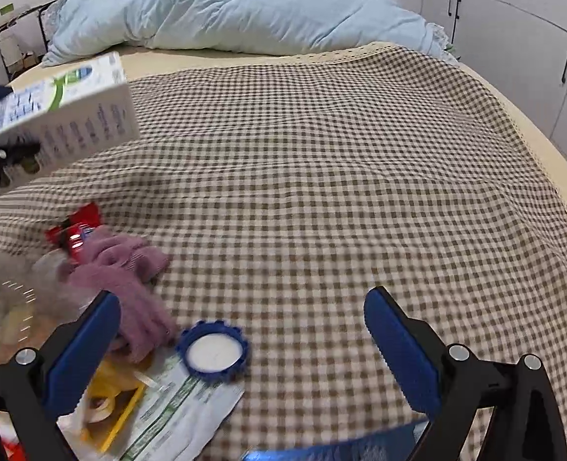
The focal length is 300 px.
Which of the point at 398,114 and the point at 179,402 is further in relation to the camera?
the point at 398,114

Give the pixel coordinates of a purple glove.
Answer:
[127,273]

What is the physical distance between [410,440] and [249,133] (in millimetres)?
399

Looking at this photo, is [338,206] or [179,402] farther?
[338,206]

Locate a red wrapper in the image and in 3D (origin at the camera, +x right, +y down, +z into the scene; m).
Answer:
(76,231), at (-0.197, 0.004, 0.242)

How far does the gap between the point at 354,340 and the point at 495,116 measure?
51.7 cm

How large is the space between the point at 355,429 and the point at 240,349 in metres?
0.108

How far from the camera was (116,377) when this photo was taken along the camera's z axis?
181mm

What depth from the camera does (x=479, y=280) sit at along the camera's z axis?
0.261 meters

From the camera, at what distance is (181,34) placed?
0.653m

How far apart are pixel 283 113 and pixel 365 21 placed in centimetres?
40.2

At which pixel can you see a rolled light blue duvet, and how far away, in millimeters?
[236,14], 592 millimeters

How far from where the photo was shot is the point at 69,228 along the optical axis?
251 millimetres

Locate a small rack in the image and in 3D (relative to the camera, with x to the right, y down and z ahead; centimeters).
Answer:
(14, 37), at (-160.5, -116.5, 99.1)

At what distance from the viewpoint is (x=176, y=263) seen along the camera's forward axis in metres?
0.273

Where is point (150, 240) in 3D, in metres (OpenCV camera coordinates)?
(-0.135, 0.012, 0.288)

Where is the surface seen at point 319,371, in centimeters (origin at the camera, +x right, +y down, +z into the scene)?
(3.0, 10.8, 21.4)

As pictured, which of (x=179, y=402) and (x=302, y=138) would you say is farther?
(x=302, y=138)

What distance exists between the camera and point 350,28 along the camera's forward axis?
0.598 m

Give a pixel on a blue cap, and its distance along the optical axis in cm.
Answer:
[214,352], 21.1 cm

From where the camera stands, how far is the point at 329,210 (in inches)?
12.63

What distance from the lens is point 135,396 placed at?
0.595ft
